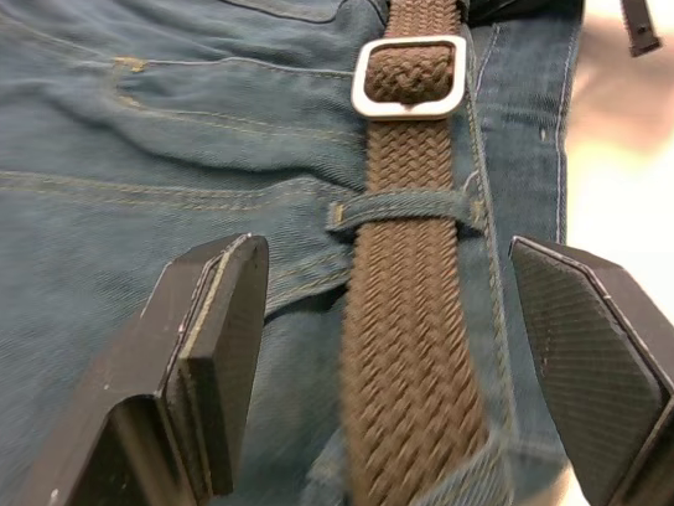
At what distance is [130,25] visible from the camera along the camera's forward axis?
0.283m

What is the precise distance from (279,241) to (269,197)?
2.5 centimetres

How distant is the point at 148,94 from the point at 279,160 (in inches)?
3.22

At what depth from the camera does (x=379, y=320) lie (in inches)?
5.73

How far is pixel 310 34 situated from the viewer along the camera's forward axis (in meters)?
0.271

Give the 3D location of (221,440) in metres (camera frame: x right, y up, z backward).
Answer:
(-0.016, -0.026, -0.068)

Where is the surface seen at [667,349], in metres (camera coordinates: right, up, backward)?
(0.043, -0.013, -0.062)

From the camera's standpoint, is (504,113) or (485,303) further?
(504,113)

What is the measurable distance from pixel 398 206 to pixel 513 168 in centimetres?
6.7

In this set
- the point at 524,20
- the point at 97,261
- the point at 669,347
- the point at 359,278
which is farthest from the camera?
the point at 524,20

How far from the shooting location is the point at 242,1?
29.9 centimetres

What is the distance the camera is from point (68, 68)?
0.259m

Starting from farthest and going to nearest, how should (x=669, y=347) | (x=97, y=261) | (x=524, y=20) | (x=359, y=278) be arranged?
(x=524, y=20), (x=97, y=261), (x=359, y=278), (x=669, y=347)

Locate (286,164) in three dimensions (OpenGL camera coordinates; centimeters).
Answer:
(-2.2, 3.9, -21.6)

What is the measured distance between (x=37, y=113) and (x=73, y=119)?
20 mm

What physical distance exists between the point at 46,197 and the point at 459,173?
180 mm

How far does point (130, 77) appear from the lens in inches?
9.87

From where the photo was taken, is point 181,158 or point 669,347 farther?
point 181,158

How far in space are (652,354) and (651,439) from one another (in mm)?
11

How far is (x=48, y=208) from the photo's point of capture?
0.704ft

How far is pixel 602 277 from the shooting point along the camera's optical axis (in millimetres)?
72

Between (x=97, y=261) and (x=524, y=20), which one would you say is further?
(x=524, y=20)

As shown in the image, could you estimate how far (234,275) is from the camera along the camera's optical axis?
0.075m
